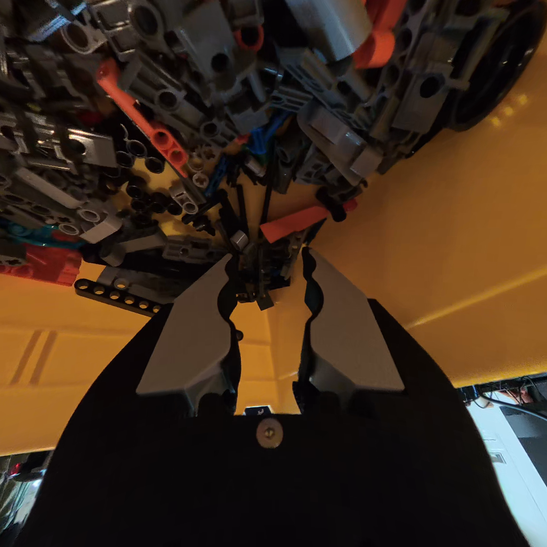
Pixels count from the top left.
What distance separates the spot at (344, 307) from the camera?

approximately 9.0 cm

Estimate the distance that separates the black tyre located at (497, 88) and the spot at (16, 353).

approximately 22.4 cm

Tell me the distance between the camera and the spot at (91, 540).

approximately 3.7 cm

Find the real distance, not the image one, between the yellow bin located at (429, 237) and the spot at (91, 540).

approximately 12.8 cm

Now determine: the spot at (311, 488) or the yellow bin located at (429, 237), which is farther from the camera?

the yellow bin located at (429, 237)

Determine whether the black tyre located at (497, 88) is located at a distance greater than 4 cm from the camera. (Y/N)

Y

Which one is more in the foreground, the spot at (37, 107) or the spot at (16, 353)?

the spot at (37, 107)

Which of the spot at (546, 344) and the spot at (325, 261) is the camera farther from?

the spot at (325, 261)

